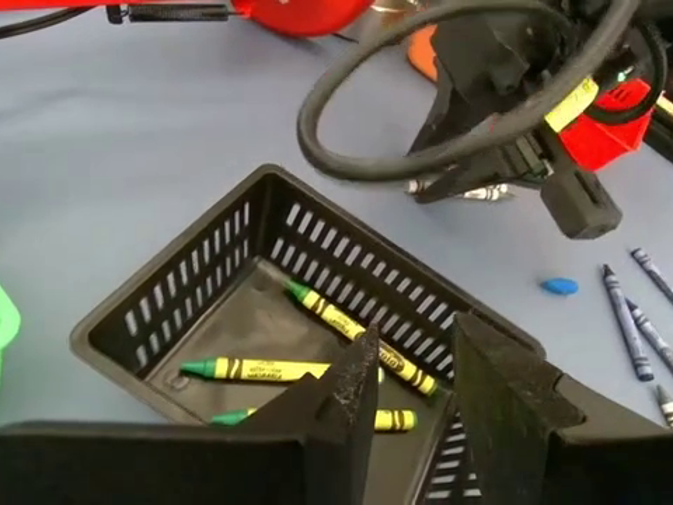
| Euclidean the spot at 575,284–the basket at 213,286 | 0.238 m |
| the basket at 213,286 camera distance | 0.212 m |
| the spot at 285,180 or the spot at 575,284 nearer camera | the spot at 285,180 |
